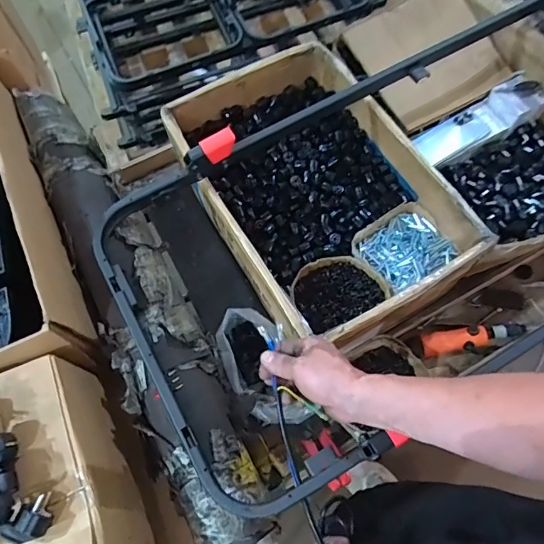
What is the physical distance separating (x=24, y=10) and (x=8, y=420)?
7.667 ft

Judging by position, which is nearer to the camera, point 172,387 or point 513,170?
point 172,387

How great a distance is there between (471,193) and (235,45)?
3.709 feet

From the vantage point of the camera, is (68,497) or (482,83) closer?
(68,497)

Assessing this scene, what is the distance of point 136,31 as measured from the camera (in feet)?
6.15

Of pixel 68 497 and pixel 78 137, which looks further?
pixel 78 137

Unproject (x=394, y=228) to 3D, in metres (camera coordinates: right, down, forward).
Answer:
(0.228, -0.081, 0.840)

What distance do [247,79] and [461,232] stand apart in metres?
0.48

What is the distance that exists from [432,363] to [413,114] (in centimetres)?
54.7

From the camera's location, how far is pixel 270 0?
2159 mm

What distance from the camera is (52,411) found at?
0.55 meters

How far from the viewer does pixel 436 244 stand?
802mm

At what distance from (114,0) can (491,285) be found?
5.891ft

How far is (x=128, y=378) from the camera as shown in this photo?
62.0 centimetres

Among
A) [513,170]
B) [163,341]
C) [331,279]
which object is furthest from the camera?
[513,170]

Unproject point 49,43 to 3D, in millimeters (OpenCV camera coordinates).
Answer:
(-1116, -1148, 2272)

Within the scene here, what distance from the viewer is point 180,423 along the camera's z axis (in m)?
0.56

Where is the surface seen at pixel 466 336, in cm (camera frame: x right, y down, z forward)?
(34.3, 11.3, 79.7)

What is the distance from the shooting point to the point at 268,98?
37.17 inches

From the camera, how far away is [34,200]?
0.71 metres

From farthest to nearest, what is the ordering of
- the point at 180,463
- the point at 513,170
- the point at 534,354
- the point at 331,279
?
the point at 534,354
the point at 513,170
the point at 331,279
the point at 180,463

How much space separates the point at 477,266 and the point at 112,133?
4.683 ft

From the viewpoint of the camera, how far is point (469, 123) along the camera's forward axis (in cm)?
95.1
